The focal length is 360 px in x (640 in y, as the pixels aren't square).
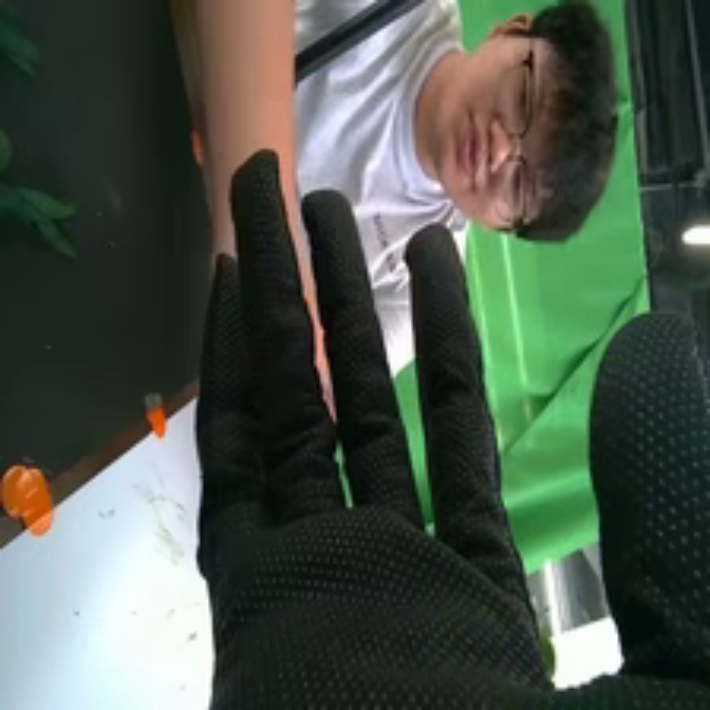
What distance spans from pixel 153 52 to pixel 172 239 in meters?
0.096

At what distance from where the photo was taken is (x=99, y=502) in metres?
0.194

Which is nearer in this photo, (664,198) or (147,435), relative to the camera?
(147,435)

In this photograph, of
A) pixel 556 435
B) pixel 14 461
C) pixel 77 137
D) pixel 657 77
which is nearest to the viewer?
pixel 14 461

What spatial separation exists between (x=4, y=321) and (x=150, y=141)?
14.6 centimetres

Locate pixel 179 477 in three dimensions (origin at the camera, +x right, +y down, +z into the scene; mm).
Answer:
(-128, 50, 255)

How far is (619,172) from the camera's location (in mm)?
1385

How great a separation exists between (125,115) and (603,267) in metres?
1.645

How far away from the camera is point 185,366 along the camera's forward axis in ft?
0.918

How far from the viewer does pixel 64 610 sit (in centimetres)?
16.9

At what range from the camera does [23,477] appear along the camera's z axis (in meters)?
0.160

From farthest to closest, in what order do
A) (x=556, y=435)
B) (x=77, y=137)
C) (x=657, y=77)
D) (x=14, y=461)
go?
(x=657, y=77), (x=556, y=435), (x=77, y=137), (x=14, y=461)

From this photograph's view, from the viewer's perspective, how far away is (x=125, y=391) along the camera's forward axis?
22.1 cm

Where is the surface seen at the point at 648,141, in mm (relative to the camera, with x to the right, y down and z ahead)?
(1997, -820, 2446)

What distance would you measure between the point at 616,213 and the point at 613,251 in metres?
0.084

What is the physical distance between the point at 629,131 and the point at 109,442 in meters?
1.741

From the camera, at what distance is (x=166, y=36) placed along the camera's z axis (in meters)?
0.325

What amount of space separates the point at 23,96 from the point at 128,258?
0.228 feet

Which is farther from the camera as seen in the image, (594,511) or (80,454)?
(594,511)

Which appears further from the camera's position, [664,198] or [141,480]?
[664,198]

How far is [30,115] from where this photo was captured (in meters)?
0.189

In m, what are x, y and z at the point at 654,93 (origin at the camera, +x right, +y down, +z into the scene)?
(1.969, -0.970, 2.362)

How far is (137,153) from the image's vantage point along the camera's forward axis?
265 millimetres
